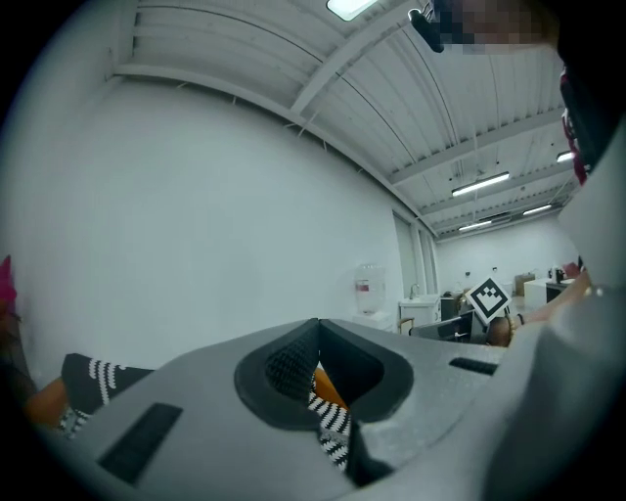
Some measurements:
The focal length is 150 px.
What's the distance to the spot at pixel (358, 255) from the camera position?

1512 mm

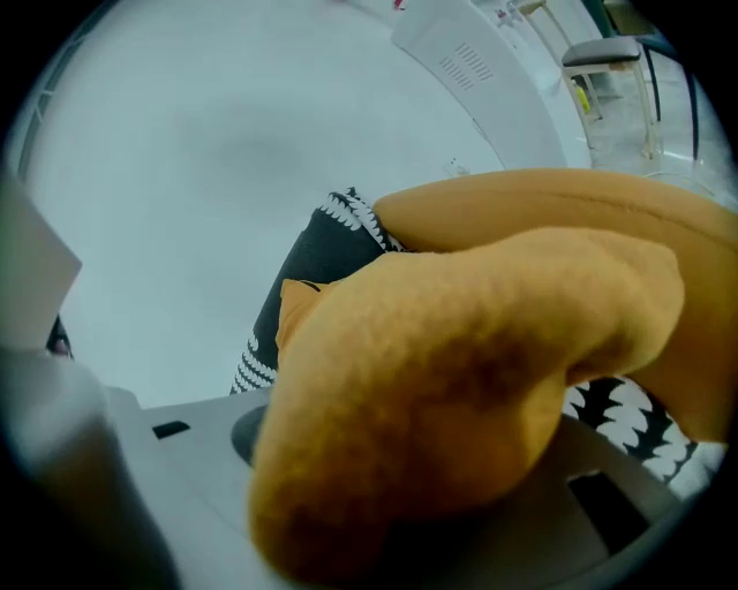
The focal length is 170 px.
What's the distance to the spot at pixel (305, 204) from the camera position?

410 mm

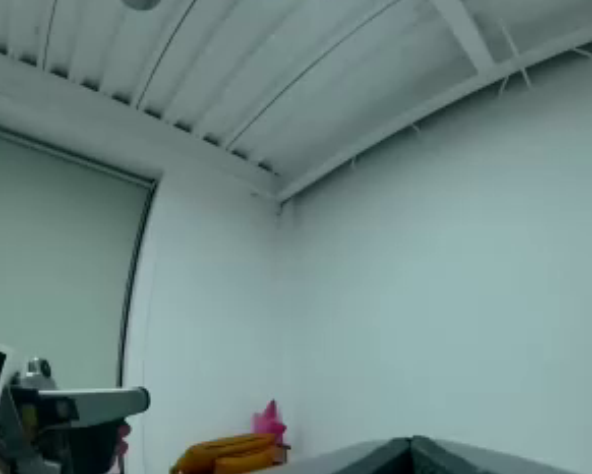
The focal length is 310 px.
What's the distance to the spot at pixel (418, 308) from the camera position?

1420 mm

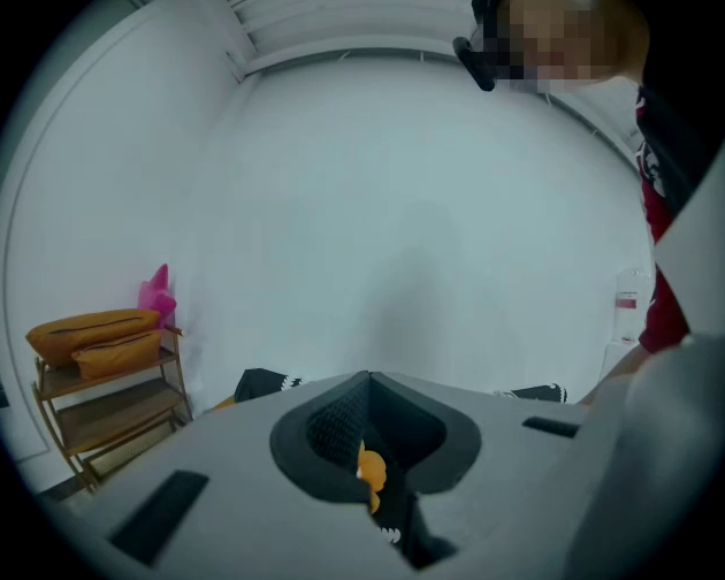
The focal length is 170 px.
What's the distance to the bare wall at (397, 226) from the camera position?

625 mm

